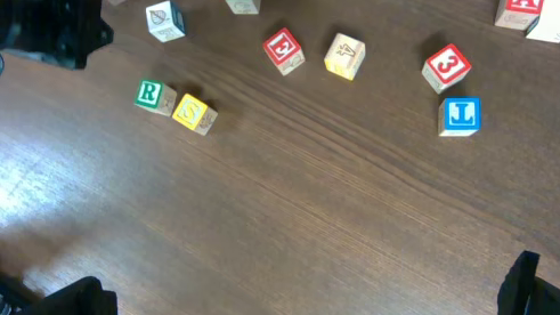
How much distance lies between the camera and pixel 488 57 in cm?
36.8

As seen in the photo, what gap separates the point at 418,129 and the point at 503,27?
0.439 feet

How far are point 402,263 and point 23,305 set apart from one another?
433 mm

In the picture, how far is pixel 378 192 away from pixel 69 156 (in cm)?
37.0

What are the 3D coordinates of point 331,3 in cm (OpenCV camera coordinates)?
(5.7, -16.9, 41.1)

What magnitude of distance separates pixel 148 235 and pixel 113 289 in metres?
0.075

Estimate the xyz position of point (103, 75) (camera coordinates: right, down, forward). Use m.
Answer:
(-0.218, -0.100, 0.462)

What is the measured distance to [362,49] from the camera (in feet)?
1.199

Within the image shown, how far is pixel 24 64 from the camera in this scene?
0.491 meters

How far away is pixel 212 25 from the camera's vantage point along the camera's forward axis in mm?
438

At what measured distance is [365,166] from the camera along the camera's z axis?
1.245 feet

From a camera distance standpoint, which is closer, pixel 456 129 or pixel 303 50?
pixel 456 129

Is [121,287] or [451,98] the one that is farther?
[121,287]

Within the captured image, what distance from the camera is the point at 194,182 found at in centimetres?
41.8

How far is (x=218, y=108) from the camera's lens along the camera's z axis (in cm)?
42.2

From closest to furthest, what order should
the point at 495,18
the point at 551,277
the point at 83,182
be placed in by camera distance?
the point at 551,277
the point at 495,18
the point at 83,182

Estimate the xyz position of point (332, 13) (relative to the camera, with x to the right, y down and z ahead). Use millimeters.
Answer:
(58, -159, 409)

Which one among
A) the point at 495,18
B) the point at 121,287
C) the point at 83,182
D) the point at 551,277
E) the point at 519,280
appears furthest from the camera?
the point at 83,182

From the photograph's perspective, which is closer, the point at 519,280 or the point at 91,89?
the point at 519,280

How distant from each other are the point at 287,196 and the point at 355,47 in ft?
0.546

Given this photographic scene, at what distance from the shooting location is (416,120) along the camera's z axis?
0.375m

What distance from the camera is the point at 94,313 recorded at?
0.276ft

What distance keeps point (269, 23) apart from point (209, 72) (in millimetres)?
89
